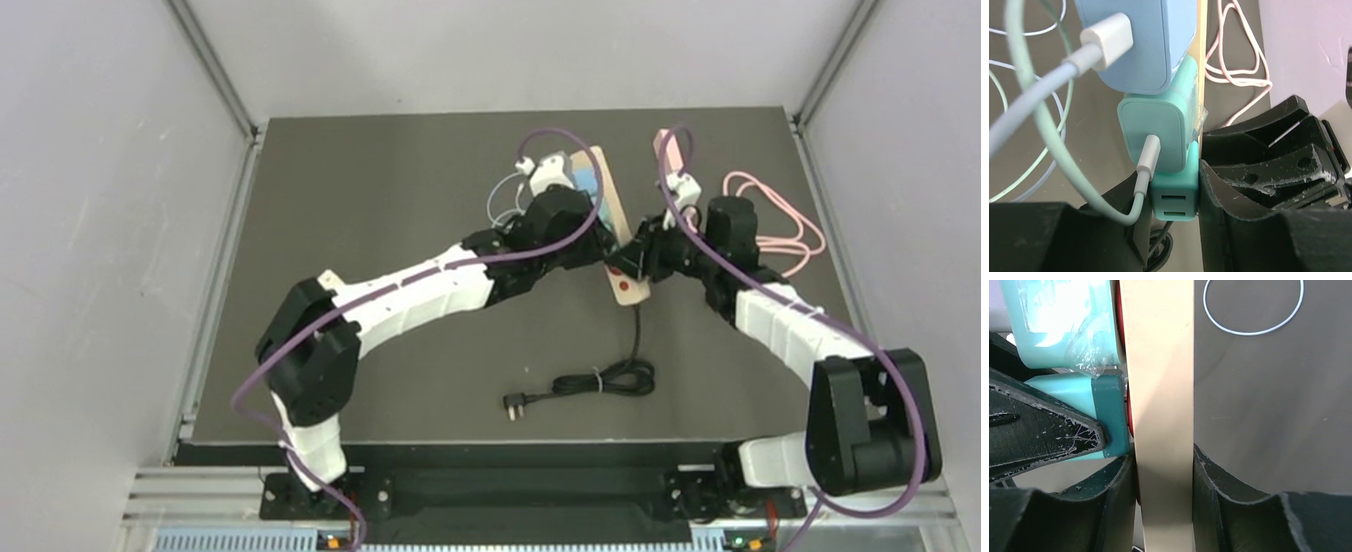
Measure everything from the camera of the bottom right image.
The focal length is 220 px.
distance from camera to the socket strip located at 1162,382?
95 millimetres

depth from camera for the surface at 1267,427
238 millimetres

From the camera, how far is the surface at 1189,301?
86 millimetres

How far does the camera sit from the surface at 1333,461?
206 millimetres

